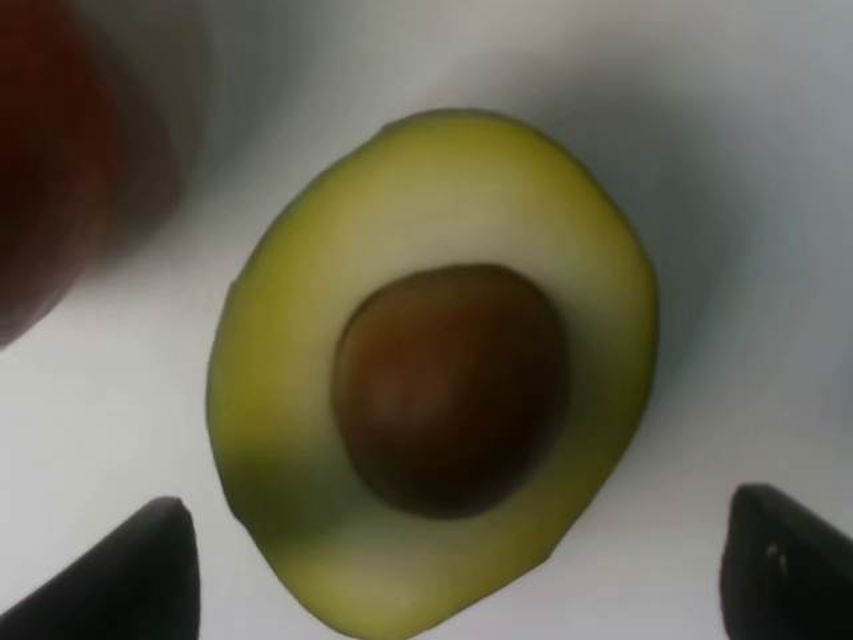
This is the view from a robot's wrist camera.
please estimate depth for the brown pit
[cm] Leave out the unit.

10.8

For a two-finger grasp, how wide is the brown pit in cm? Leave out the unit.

3.5

